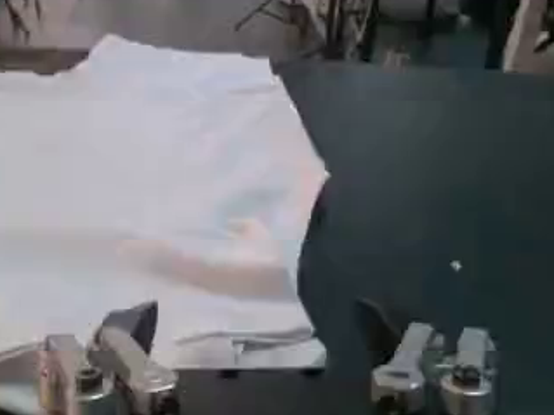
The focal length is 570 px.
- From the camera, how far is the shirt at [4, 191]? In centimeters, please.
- 36.8 cm
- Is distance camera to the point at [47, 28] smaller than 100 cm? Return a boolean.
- False
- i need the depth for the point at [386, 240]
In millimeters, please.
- 354 mm
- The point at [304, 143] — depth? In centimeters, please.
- 44.7 cm
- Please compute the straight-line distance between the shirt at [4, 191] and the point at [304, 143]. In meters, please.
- 0.224 m
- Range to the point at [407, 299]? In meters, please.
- 0.311 m
